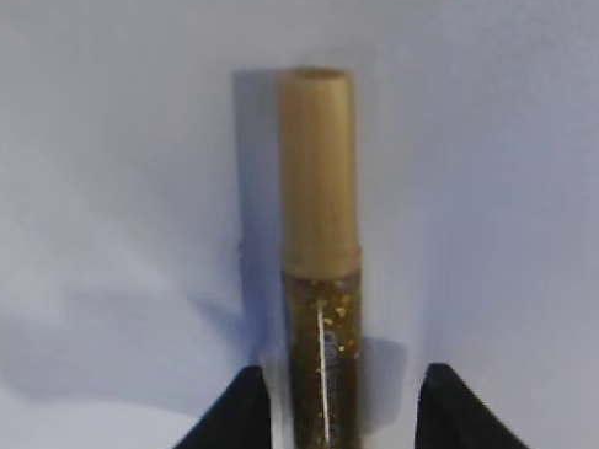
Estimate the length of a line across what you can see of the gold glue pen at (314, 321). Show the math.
True size ≈ 1.3 cm
Edge pixels: (287, 322), (359, 320)
Size in the image = √((359 - 287)² + (322 - 320)²) = 72 px
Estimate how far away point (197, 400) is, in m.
0.12
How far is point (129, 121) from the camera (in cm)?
9.7
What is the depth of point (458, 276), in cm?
11.8
